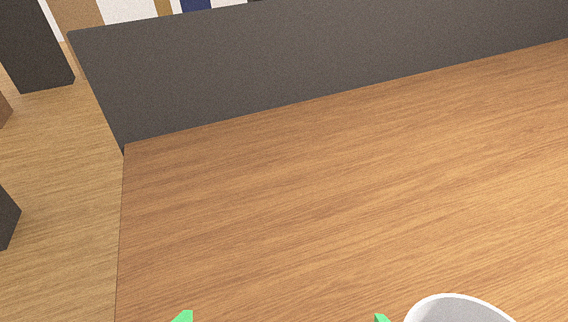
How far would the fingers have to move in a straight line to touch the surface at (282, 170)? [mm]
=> 385 mm.
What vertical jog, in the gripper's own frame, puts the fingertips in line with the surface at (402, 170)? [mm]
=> Up by 29 mm.
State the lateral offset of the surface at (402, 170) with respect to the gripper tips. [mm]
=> Right by 180 mm.
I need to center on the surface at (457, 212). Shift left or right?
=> Right.
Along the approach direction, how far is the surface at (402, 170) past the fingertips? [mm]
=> 365 mm.
